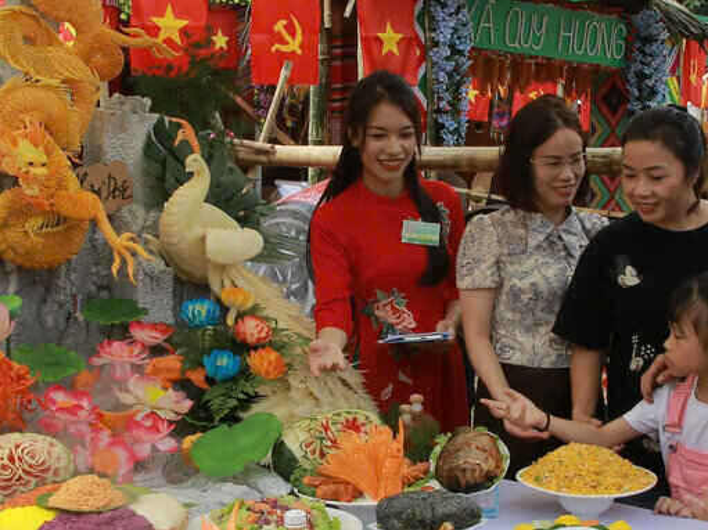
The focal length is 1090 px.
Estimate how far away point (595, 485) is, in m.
2.576
